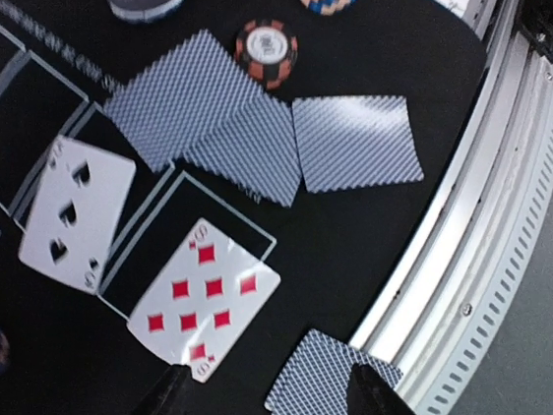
Q: The point at (482, 266) is how far from the camera?
1) 5.6 cm
2) 9.1 cm
3) 14.6 cm
4) 23.4 cm
A: 4
Q: How far away does the point at (27, 58) sit from the point where this was shot?
1) 17.9 cm
2) 37.0 cm
A: 1
Q: depth check: the point at (426, 56) vs the point at (253, 281), which is farther
1) the point at (426, 56)
2) the point at (253, 281)
A: 1
Q: Looking at this photo, what's the depth of the point at (485, 336)?
1) 23.2 cm
2) 50.1 cm
A: 1
Q: At what distance from the camera does the point at (294, 308) appear?
1) 20.4 cm
2) 63.1 cm
3) 111.1 cm
4) 35.9 cm
A: 1
Q: Guess how far the point at (130, 208) is from the lens.
1) 5.0 cm
2) 37.0 cm
3) 18.9 cm
4) 9.7 cm
A: 3
